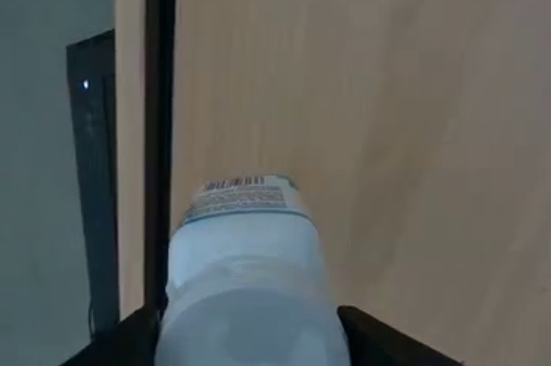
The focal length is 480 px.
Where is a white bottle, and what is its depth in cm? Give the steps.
Position in the image: (251, 357)
Endpoints: (164, 315), (337, 315)
Apparent size = 337 - 164 = 173 px
Physical size ≈ 3.2 cm
Distance = focal length * physical size / apparent size = 480 * 3.2 / 173 = 8.9 cm
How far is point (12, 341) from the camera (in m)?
1.400
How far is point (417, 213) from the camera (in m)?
0.165
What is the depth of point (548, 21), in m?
0.136
